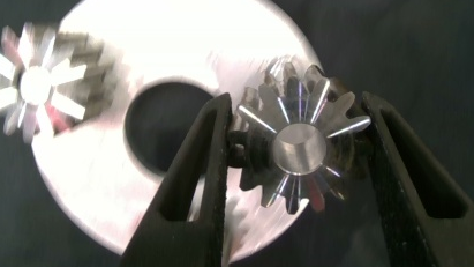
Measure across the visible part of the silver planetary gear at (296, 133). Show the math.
Actual span ≈ 4.1 cm
Endpoints: (273, 202), (319, 68)
Span in the image = √((319 − 273)² + (202 − 68)²) = 142 px
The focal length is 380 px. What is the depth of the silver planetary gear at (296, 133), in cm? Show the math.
Distance from the camera = focal length × actual span ÷ span in the image = 380 × 4.1 ÷ 142 = 11.0 cm
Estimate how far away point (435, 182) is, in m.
0.087
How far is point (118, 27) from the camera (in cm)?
15.7
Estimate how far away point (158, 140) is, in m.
0.177
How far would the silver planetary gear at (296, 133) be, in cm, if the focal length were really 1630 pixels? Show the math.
Distance from the camera = focal length × actual span ÷ span in the image = 1630 × 4.1 ÷ 142 = 47.1 cm
